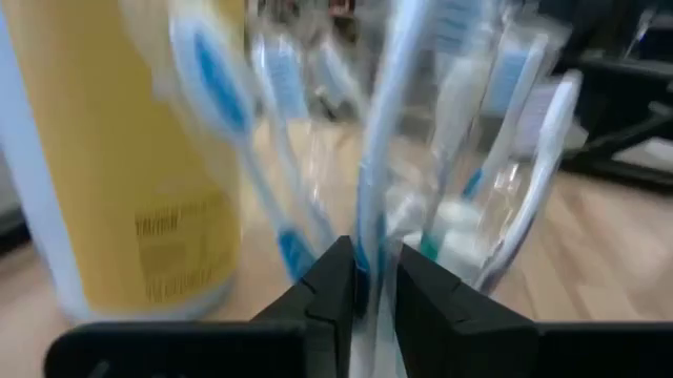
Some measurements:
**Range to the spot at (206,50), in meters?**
0.132 m from the camera.

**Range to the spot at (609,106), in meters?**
0.333 m from the camera.

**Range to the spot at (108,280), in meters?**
0.175 m from the camera.

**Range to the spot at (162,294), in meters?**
0.186 m from the camera.

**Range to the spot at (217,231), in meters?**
0.193 m from the camera.

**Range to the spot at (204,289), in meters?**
0.201 m from the camera.

